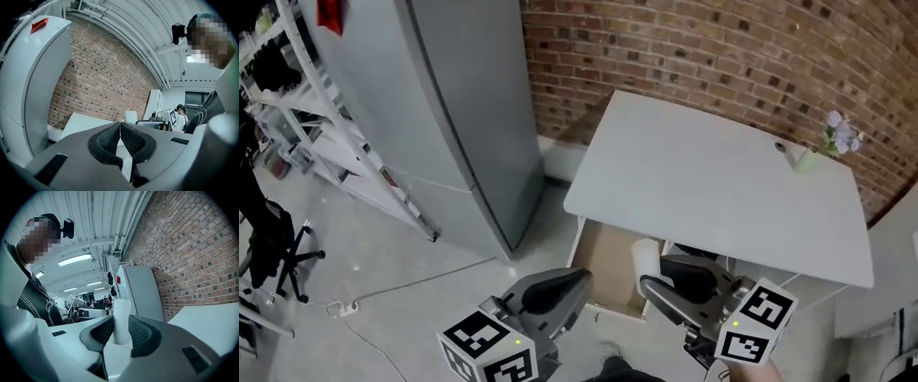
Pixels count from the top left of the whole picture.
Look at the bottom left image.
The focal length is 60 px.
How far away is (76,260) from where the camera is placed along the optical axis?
1507 millimetres

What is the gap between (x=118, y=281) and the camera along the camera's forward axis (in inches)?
40.89

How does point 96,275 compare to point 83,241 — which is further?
point 96,275

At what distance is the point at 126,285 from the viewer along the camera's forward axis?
2.633 feet

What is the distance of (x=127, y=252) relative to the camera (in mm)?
1855

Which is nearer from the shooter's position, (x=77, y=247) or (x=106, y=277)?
(x=77, y=247)

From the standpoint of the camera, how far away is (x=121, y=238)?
51.46 inches

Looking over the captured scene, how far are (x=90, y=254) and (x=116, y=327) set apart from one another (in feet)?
6.797

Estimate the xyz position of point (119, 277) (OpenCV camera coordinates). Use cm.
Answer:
(-0.1, -15.1, 98.9)

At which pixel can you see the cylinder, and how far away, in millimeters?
(122, 317), 99 millimeters

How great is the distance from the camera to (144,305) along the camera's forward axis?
0.790 meters

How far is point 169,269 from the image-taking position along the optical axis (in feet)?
2.176

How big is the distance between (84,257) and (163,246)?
2.098 m

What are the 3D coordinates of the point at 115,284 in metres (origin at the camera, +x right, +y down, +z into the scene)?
(-0.117, -0.059, 1.331)

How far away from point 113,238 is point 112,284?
1599mm

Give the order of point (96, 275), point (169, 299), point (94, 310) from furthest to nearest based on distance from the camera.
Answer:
point (96, 275) > point (169, 299) > point (94, 310)

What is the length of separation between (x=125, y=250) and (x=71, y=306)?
230.1cm

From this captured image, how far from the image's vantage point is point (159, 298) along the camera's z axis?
87.8cm
